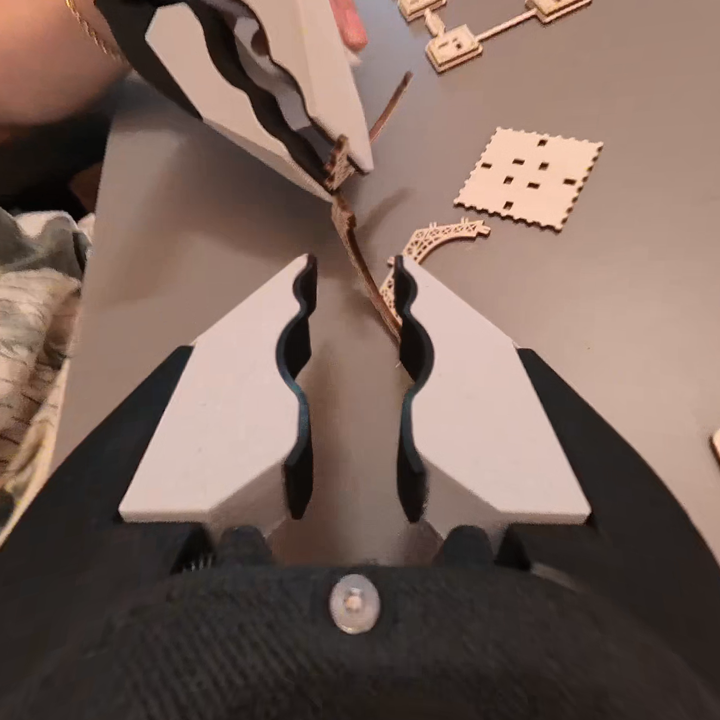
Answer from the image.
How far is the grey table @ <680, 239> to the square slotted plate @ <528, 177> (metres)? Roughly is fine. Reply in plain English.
Somewhere around 0.06 metres.
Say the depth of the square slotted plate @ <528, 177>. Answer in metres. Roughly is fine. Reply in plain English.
It's about 0.18 metres away.
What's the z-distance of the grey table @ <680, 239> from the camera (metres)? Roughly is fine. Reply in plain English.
0.15 metres, roughly.
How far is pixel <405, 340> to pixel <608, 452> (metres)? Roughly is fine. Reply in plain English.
Around 0.05 metres.
